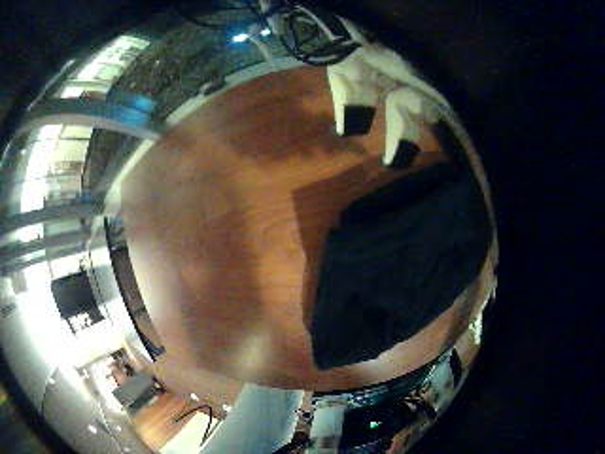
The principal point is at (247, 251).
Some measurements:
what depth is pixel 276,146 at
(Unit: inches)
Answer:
That's 6.1 inches.
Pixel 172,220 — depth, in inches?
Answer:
9.9 inches or so.
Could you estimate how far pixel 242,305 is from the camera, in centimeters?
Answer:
About 22.1 centimeters from the camera.
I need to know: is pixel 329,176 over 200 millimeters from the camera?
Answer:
No
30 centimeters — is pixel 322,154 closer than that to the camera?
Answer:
Yes
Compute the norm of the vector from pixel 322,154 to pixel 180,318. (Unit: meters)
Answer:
Looks like 0.410 meters.
